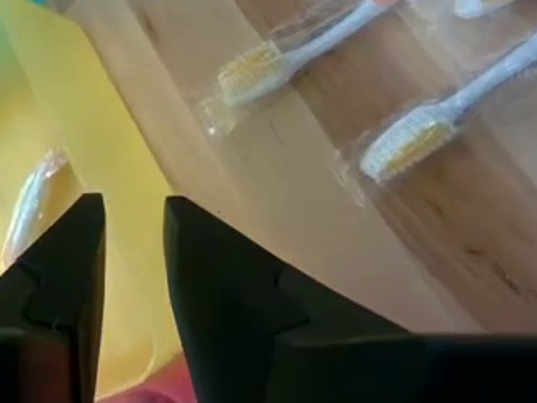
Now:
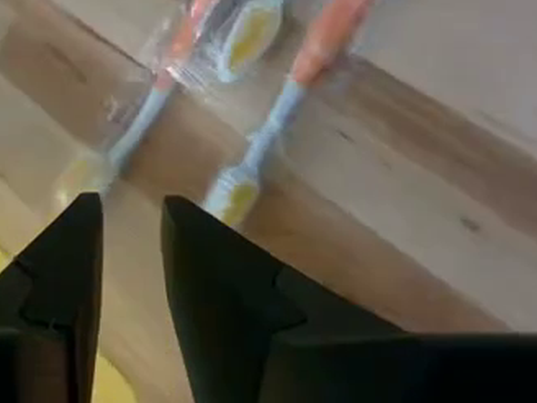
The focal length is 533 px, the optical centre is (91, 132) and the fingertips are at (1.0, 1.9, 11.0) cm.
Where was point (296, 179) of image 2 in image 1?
[491, 138]
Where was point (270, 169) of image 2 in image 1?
[468, 119]
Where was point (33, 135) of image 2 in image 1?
[209, 14]
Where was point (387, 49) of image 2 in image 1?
out of view
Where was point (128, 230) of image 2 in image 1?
[283, 140]
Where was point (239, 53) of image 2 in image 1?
out of view
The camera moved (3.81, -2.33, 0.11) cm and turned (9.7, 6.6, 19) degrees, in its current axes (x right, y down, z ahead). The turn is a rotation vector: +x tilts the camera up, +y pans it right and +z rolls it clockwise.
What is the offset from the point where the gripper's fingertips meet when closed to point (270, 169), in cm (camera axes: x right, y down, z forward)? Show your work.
Match in image 1: (468, 119)
Lens distortion: small
Corrected for the turn = (468, 119) rotated by (-9.7, -6.6, -19) degrees = (373, 102)
Parallax in x = 373 - 270 = 103 px
Pixels from centre = 373 - 91 = 282 px
Depth = (focal length · move right - pixels from centre · move ahead) / parallax = (533 · 3.81 - 282 · 0.11) / 103 = (2030.73 - 31.02) / 103 = 1999.71 / 103 = 19.4 cm
Right of the camera = (x - centre x) · depth / focal length = (270 - 91) · 19.4 / 533 = 6.5 cm
Down from the camera = (y - centre y) · depth / focal length = (169 - 132) · 19.4 / 533 = 1.3 cm
Offset = (right, down, depth) - fingertips = (6.5, 1.3, 19.4) - (1.0, 1.9, 11.0) = (5.5, -0.6, 8.4) cm
Between the fingers? no
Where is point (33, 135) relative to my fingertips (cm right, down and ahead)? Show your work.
Match in image 1: (209, 14)
Lens distortion: small
Corrected for the turn = (209, 14) rotated by (-9.7, -6.6, -19) degrees = (116, 85)
Parallax in x = 116 - 33 = 83 px
Pixels from centre = 116 - 91 = 25 px
Depth = (focal length · move right - pixels from centre · move ahead) / parallax = (533 · 3.81 - 25 · 0.11) / 83 = (2030.73 - 2.75) / 83 = 2027.98 / 83 = 24.4 cm
Right of the camera = (x - centre x) · depth / focal length = (33 - 91) · 24.4 / 533 = -2.7 cm
Down from the camera = (y - centre y) · depth / focal length = (135 - 132) · 24.4 / 533 = 0.1 cm
Offset = (right, down, depth) - fingertips = (-2.7, 0.1, 24.4) - (1.0, 1.9, 11.0) = (-3.7, -1.8, 13.4) cm
Between the fingers? no
